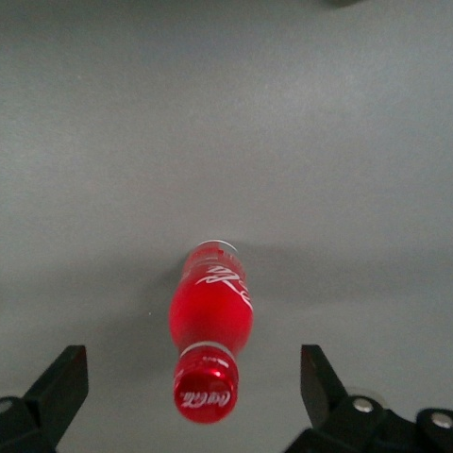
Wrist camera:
the coke bottle at column 210, row 326 offset from gripper (L/R) (cm; positive means right) = +0.9
remaining TCP advance to the coke bottle at column 210, row 326 (cm) = 3.1
